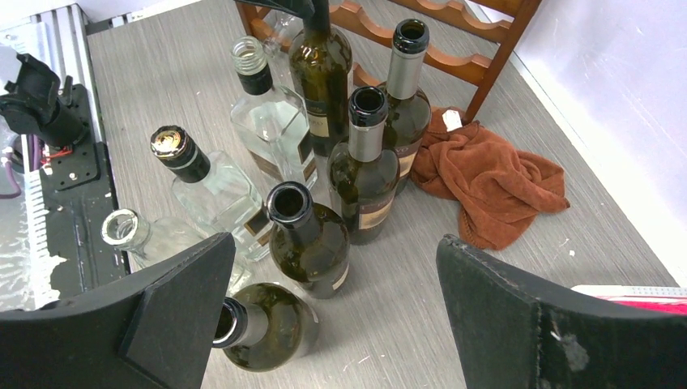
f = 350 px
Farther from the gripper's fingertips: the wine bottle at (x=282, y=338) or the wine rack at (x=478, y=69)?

The wine rack.

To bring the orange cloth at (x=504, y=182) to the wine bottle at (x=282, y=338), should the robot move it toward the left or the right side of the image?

Left.

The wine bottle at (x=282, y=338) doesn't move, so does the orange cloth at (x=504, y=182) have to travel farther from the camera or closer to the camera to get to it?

Closer.

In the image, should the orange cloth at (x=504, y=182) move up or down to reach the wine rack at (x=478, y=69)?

Up.

